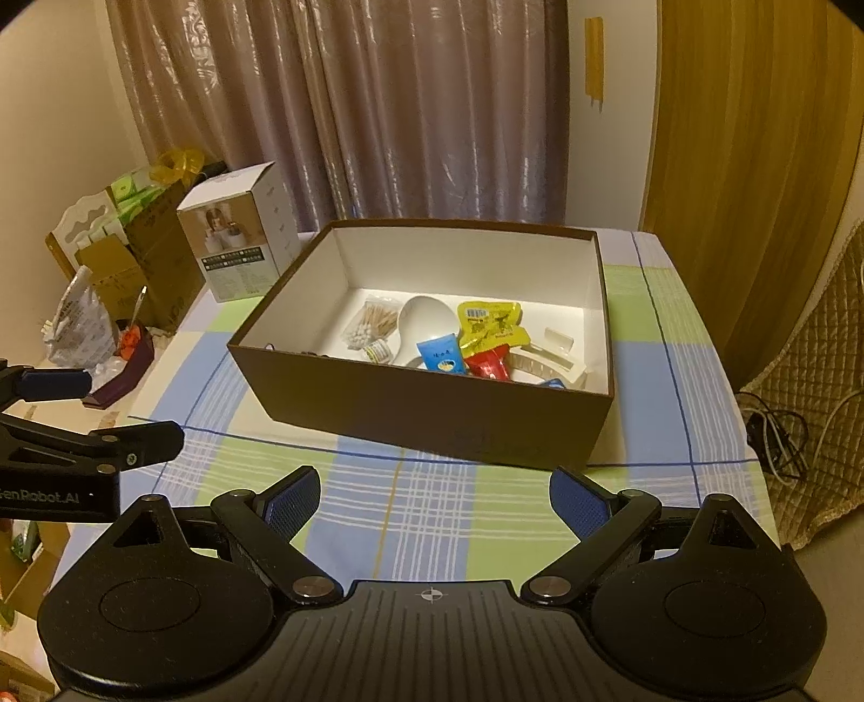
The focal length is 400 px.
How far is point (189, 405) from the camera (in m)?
0.466
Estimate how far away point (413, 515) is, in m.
0.351
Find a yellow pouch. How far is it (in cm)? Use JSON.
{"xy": [490, 325], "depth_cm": 46.7}
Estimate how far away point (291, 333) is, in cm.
45.5
